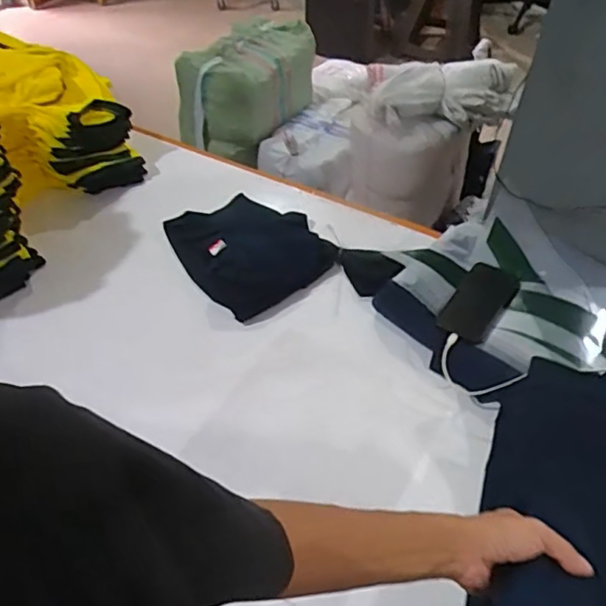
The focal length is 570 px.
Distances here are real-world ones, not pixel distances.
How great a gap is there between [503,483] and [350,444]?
0.727ft

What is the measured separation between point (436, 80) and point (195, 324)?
112.7 centimetres

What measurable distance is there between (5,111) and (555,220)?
1.044 m

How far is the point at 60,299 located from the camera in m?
1.036

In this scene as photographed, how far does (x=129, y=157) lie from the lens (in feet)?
3.990

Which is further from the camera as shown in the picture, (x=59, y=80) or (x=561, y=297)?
(x=59, y=80)

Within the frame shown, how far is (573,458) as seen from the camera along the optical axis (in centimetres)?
77.5

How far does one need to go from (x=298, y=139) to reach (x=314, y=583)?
1.762 metres

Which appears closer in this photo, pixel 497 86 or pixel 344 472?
pixel 344 472

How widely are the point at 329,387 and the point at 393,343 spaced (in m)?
0.143

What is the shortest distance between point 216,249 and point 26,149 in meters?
0.443

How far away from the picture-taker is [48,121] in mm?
1158

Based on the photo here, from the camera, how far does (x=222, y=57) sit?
1857 mm

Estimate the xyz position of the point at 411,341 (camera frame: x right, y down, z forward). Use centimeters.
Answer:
(18.2, 6.5, 96.3)

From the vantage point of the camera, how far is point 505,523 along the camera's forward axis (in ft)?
1.740

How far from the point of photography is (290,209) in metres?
1.205

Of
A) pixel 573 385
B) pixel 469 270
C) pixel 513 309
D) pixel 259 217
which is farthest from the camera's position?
pixel 259 217

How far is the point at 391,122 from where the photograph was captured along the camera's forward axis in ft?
5.695

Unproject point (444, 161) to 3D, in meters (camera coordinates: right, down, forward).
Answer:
(0.438, -0.438, 1.768)

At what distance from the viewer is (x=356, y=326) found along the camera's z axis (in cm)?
99.4

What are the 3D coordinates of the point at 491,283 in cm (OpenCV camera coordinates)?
(32.3, -3.3, 98.2)

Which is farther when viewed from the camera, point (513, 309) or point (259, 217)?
point (259, 217)

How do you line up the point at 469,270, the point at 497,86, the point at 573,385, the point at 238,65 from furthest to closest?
the point at 238,65, the point at 497,86, the point at 469,270, the point at 573,385
